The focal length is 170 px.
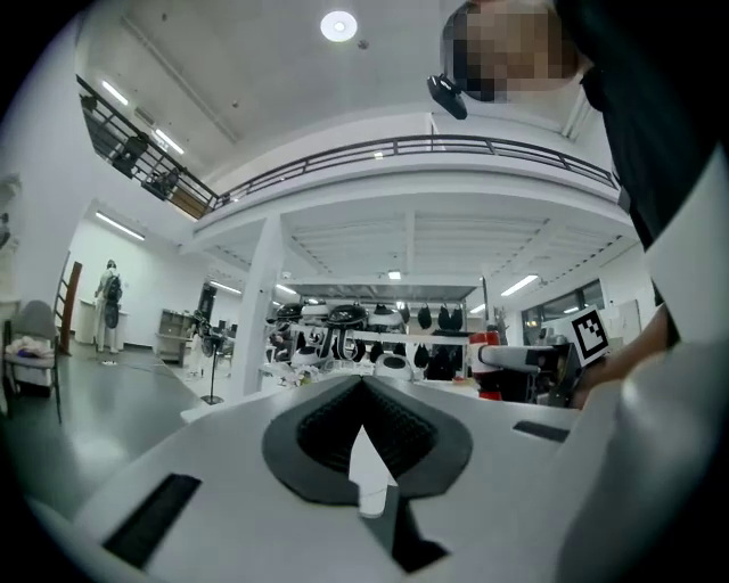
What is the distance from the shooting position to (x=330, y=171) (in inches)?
64.23

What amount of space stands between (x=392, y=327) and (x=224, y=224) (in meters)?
2.867

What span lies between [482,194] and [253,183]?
3.674 metres

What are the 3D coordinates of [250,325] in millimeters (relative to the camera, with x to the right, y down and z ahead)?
(-1071, 310, 1459)

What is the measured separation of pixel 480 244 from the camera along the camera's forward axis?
2360 millimetres

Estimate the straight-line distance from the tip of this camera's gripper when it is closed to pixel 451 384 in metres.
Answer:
1.691

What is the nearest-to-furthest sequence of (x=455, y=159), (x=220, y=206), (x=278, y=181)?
1. (x=455, y=159)
2. (x=278, y=181)
3. (x=220, y=206)

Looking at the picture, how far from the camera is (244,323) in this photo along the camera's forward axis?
4.871 ft

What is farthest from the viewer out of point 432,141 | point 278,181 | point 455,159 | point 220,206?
point 220,206

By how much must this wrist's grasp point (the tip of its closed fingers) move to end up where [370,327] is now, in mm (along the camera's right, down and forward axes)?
(56, 217, 1206)

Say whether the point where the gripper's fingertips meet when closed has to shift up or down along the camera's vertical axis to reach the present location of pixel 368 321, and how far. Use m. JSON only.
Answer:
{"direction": "down", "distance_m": 0.191}

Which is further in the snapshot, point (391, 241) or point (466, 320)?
point (391, 241)

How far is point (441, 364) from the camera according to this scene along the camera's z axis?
1.616 meters

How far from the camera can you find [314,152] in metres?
2.832

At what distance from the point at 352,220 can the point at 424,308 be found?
1.493 metres

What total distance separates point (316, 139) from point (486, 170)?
331.9cm

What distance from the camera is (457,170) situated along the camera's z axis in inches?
52.55

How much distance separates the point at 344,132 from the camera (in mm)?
2618

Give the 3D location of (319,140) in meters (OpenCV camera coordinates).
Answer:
(-0.874, -3.101, 2.778)

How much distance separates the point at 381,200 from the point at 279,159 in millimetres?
3295

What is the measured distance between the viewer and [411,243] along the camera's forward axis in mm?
2295

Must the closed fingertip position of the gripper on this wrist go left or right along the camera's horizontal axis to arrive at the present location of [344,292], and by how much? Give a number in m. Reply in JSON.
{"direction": "left", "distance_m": 0.197}

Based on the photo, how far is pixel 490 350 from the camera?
0.181 meters

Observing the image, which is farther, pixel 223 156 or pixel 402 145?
pixel 223 156

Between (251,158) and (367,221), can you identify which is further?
(251,158)

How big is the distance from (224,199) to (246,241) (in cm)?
127.9

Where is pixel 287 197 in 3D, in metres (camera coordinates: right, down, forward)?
(-0.920, -1.172, 1.865)
